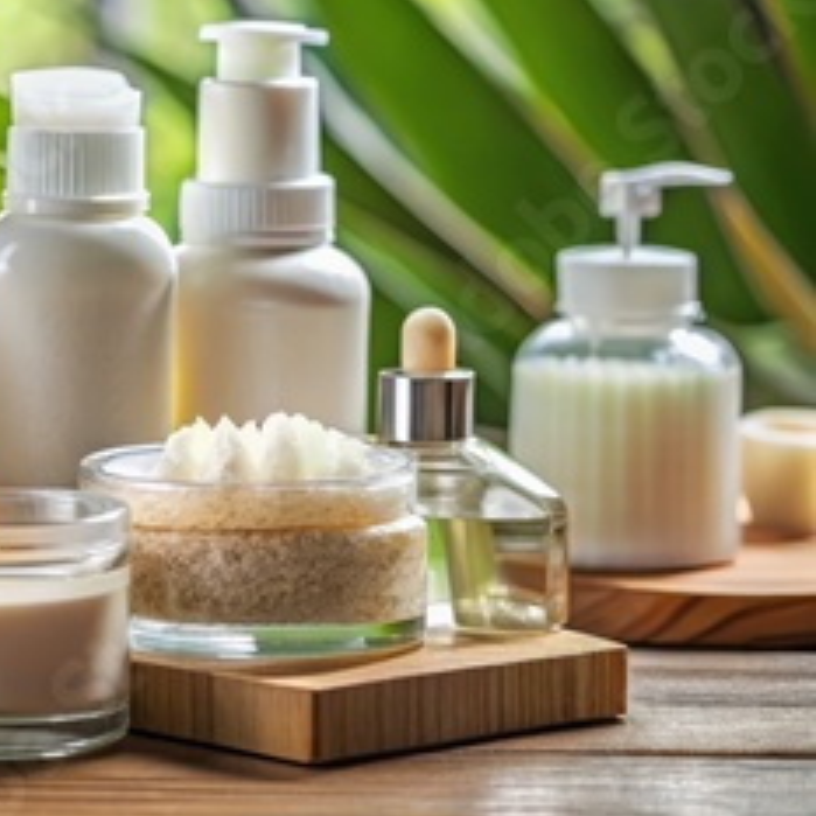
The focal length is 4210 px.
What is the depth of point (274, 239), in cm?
122.9
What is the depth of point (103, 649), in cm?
109.0
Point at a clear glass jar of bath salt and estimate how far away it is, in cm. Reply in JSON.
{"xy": [271, 558], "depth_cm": 111.3}
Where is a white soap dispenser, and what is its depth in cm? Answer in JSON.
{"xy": [71, 288], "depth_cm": 119.5}
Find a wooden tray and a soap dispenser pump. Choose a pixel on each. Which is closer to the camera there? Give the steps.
Wooden tray: pixel (386, 698), depth ≈ 110.5 cm
Soap dispenser pump: pixel (264, 246), depth ≈ 123.0 cm
Comparison: 110.5 < 123.0
Answer: wooden tray
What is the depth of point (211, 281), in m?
1.23
